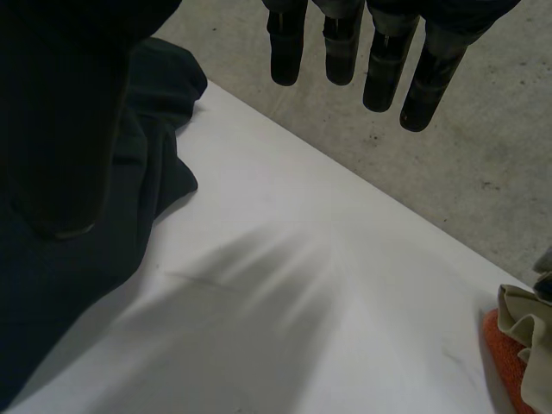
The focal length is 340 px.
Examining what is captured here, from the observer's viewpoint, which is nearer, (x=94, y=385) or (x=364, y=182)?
(x=94, y=385)

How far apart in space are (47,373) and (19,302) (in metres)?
0.035

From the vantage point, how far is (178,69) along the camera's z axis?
1.353 ft

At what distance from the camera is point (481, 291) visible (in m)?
0.427

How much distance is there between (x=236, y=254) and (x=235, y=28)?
2.029ft

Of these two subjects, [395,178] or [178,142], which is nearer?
[178,142]

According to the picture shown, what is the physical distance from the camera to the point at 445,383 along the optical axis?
0.776 ft

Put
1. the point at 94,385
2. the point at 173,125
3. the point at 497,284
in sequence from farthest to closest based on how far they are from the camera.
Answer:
1. the point at 497,284
2. the point at 173,125
3. the point at 94,385

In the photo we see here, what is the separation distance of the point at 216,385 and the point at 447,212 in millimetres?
567

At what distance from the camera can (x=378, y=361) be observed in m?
0.224

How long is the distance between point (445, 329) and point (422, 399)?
0.107 metres

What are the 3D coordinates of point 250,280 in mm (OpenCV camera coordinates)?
(-15, 53, 234)

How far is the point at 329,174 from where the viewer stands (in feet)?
1.841

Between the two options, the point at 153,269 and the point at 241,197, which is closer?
the point at 153,269

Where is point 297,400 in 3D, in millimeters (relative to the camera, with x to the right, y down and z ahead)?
(12, 99, 171)

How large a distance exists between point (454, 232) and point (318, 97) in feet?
1.173

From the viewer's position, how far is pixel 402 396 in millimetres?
207

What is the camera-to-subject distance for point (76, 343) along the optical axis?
0.472 ft

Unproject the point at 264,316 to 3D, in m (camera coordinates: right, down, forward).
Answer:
(-0.005, 0.070, 0.210)

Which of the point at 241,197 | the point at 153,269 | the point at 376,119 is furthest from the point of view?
the point at 376,119

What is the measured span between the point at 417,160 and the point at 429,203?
8.1 centimetres

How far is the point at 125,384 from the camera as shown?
139 millimetres

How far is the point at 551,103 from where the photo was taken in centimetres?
51.1
